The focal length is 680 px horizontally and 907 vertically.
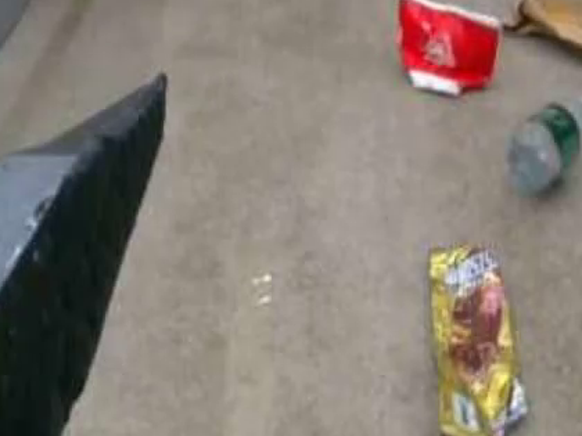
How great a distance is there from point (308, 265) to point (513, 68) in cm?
42.3

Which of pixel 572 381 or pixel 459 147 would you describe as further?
pixel 459 147

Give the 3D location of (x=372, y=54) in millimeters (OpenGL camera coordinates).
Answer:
(126, 188, -1018)

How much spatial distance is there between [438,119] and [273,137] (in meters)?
0.216

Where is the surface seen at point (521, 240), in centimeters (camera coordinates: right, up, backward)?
(24.4, -1.8, -69.7)

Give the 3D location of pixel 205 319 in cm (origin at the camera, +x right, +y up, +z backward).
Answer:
(-7.9, -7.1, -68.3)

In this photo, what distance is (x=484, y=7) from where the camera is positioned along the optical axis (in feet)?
3.602

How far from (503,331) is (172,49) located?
686mm

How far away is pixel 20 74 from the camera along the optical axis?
1098mm

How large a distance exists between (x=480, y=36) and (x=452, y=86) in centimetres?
6.5

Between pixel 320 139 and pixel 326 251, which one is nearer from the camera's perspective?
pixel 326 251

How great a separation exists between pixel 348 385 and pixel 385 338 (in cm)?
5.4

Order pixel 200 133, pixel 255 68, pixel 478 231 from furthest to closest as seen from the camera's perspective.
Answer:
pixel 255 68, pixel 200 133, pixel 478 231

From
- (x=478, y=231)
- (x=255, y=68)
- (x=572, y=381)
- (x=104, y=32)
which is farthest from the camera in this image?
(x=104, y=32)

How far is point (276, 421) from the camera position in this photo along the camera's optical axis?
59.0 cm

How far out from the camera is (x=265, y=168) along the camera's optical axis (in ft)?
2.774

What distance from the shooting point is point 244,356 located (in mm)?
644

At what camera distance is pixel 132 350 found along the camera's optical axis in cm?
66.5

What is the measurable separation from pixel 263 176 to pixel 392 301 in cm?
23.5

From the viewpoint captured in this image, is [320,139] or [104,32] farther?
[104,32]

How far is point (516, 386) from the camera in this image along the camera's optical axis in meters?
0.568

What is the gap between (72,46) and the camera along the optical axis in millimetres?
1153

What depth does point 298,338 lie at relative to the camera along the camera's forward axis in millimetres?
651
